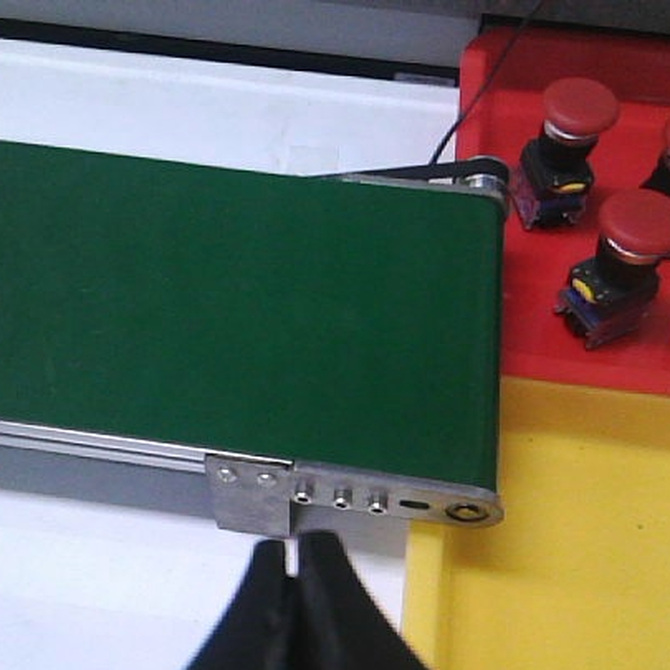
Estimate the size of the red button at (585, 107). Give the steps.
Actual size ≈ 3.4 cm
Edge pixels: (545, 107), (617, 107)
Size in pixels = 617 − 545 = 72 px
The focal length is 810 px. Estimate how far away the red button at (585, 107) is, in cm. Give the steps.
Distance from the camera = focal length × actual size ÷ size in pixels = 810 × 3.4 ÷ 72 = 38.2 cm
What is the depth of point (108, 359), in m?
0.329
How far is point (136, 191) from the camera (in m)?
0.379
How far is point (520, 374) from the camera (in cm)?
37.1
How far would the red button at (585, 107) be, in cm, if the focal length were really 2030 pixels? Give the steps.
Distance from the camera = focal length × actual size ÷ size in pixels = 2030 × 3.4 ÷ 72 = 95.9 cm
